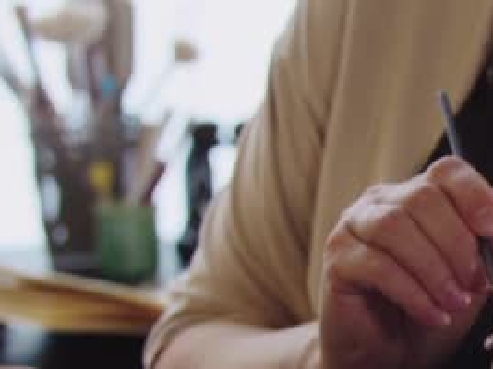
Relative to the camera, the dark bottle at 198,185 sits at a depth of 213.1 centimeters.
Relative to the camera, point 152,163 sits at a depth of 204.3 centimeters.
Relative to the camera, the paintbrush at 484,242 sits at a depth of 114.6 centimeters.
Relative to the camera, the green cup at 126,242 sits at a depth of 199.7 centimeters.
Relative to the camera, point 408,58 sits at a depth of 137.4 centimeters.
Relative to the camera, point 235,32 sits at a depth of 241.2 centimeters.
